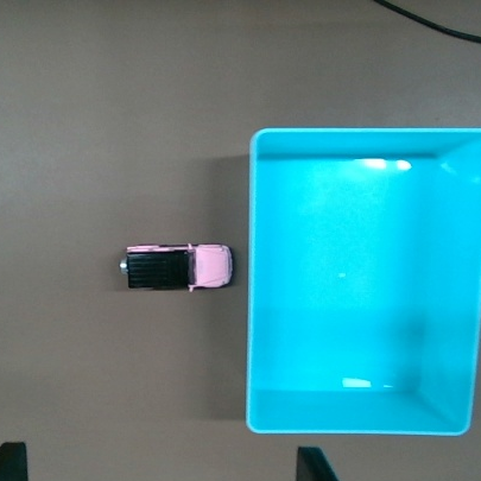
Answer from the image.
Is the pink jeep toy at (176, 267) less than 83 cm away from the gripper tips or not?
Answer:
Yes.
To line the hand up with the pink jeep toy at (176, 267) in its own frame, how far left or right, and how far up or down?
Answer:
Left 0.9 cm; up 3.8 cm.
